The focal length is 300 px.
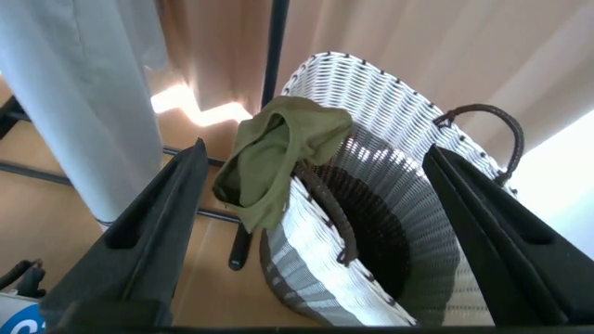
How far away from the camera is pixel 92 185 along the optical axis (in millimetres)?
400

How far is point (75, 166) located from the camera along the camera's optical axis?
364 millimetres

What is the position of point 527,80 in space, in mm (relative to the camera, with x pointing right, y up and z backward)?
(527, 201, -687)

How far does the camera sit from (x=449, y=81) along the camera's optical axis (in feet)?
2.514

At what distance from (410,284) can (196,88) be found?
76.9cm

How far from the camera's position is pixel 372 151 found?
643mm

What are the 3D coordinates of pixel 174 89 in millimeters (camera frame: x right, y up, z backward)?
(-392, 249, -953)

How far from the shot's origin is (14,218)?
0.675 metres

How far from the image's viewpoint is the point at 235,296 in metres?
0.691

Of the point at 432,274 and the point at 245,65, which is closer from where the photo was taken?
the point at 432,274

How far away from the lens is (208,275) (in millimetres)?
701

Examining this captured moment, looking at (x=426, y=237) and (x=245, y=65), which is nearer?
(x=426, y=237)

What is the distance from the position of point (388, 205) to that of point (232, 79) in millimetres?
572

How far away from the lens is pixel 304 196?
0.340 m

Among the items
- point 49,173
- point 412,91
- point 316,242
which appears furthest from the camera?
point 49,173

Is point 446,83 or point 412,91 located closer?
point 412,91

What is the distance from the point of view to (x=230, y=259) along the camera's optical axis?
2.358 ft

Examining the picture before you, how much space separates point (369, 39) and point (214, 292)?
67.8 centimetres

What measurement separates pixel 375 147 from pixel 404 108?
0.361 ft

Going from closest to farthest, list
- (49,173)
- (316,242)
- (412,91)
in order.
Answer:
(316,242) < (412,91) < (49,173)

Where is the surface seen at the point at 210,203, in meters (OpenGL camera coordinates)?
(-0.226, -0.093, -0.780)

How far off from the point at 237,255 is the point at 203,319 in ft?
0.499

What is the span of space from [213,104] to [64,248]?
54.6 cm
